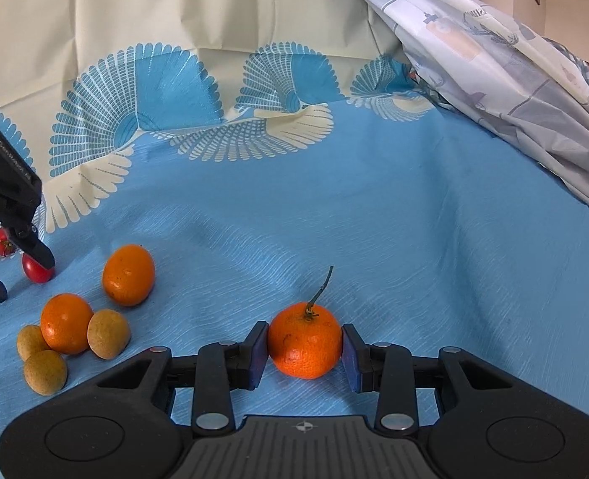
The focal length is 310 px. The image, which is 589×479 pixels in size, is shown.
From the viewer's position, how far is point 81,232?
23.4cm

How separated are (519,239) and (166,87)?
465 millimetres

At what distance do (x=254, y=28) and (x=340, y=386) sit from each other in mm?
548

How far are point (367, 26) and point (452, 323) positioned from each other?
70.0 centimetres

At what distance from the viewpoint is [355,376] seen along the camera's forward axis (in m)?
0.091

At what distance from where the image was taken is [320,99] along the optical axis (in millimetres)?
578

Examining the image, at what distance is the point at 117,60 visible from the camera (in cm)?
33.8

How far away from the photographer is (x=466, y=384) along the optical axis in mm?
65

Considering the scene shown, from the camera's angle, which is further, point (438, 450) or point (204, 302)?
point (204, 302)

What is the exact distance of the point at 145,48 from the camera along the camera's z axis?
0.350 metres

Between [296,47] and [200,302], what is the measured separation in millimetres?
528

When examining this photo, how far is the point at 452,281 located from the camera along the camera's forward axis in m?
0.188

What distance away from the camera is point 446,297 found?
0.586ft

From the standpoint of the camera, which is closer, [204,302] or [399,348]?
[399,348]

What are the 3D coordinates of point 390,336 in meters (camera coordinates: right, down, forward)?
(0.052, 0.052, 0.158)

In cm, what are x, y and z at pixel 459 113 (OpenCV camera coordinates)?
(34.9, -27.4, 56.6)

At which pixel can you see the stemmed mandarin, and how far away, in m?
(305,341), 0.118 m

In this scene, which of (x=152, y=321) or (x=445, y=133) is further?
(x=445, y=133)
